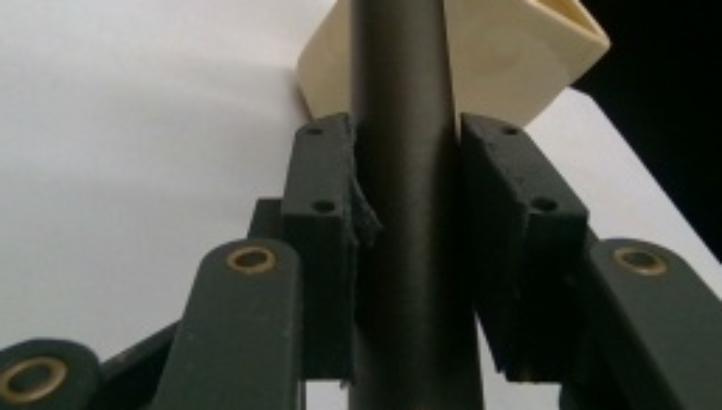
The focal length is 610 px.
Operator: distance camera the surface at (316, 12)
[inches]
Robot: Roughly 15 inches.
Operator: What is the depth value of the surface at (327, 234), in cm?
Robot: Looks like 7 centimeters.
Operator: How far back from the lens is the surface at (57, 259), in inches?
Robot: I'd estimate 7 inches.
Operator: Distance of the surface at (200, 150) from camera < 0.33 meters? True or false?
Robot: true
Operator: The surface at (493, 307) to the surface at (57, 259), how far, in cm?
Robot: Somewhere around 13 centimeters.
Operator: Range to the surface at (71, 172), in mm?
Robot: The camera is 190 millimeters from the surface at (71, 172).
